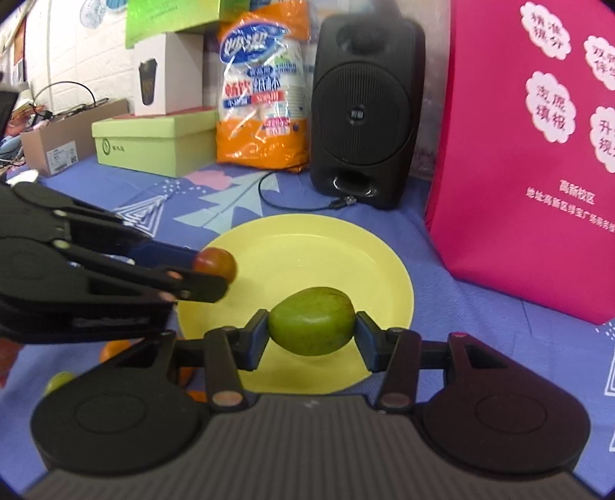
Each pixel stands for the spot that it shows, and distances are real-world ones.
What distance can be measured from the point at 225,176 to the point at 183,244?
0.16 metres

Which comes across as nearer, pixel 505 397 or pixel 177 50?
pixel 505 397

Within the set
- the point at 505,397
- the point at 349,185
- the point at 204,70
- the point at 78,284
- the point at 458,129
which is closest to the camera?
the point at 505,397

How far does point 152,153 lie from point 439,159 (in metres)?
0.40

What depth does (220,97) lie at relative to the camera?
37.7 cm

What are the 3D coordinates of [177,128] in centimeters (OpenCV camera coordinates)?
(-18.7, -16.8, 35.0)

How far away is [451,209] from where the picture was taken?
0.705ft

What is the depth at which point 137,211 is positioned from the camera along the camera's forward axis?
1.057ft

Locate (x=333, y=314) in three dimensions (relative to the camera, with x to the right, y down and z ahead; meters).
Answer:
(0.010, 0.030, 0.126)

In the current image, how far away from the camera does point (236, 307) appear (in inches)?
8.63

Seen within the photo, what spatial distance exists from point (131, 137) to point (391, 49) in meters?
0.42

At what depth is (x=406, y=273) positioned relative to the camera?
0.22m

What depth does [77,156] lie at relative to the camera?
0.48m

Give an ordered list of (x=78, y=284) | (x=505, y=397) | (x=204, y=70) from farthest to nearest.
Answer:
(x=204, y=70) > (x=78, y=284) > (x=505, y=397)

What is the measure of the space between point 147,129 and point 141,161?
0.07 meters

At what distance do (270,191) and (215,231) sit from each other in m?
0.10

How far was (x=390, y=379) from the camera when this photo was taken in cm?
6.4

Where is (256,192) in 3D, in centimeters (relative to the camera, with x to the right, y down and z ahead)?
(-6.9, -7.0, 36.0)

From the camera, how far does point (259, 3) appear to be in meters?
0.34

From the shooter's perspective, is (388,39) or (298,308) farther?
(388,39)

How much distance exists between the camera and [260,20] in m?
0.32

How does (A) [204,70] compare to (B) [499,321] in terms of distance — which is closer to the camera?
(B) [499,321]

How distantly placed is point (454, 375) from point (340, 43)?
0.32m
